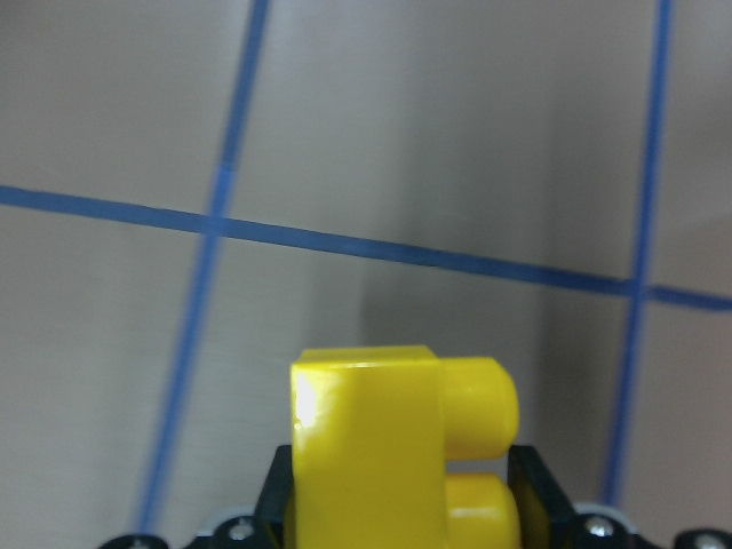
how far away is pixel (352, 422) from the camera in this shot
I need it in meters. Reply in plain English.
The distance from the camera to pixel (352, 422) is 0.146 m.

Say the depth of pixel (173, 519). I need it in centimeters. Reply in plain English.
The camera is separated from pixel (173, 519) by 27.4 cm.

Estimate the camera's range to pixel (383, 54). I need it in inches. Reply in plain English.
In this image, the depth of pixel (383, 54) is roughly 12.5 in.

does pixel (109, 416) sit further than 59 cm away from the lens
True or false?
False

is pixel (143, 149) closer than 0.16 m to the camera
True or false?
False

